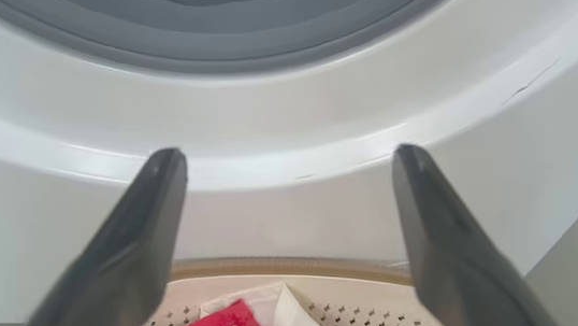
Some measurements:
1. Guess how far the spot at pixel 569,204 is from the lens. Use centimetres.
35.0 cm
2. Guess how far the spot at pixel 365,146 is from the lens. Use centimetres.
34.4 cm
3. Guess how far the spot at pixel 75,15 is from the lens. Use centimetres.
28.2 cm
4. Guess how far the spot at pixel 446,22 is from the lens. Use centimetres.
28.1 cm
5. Guess how far the spot at pixel 111,17 is from the lens. Use centimetres.
28.3 cm
6. Guess how far the spot at pixel 326,15 is from the lens. Use centimetres.
29.7 cm
7. how far is the spot at pixel 569,204 from the spot at pixel 111,17 in real life
Use centimetres.
31.3 cm
